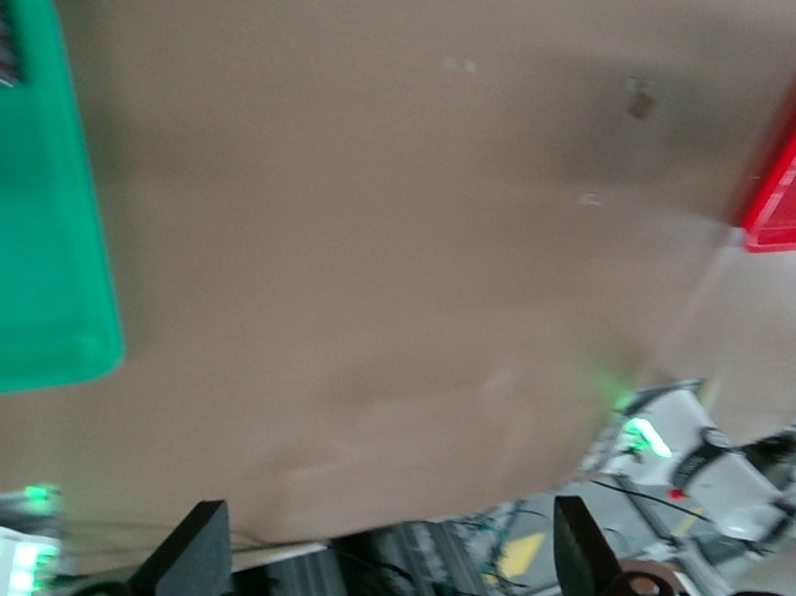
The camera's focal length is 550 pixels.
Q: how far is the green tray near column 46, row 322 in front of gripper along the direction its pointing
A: Something like 30.3 cm.
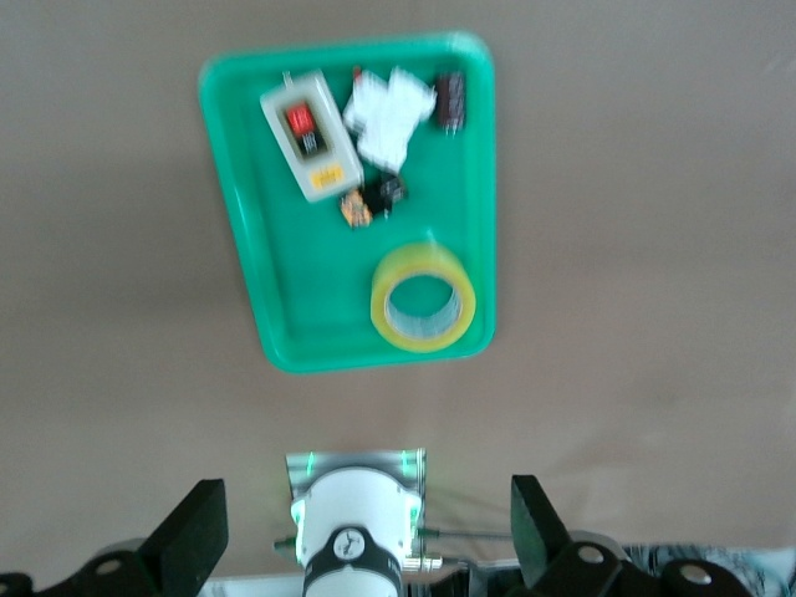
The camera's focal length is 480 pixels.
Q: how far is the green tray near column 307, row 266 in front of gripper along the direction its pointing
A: Something like 37.4 cm.
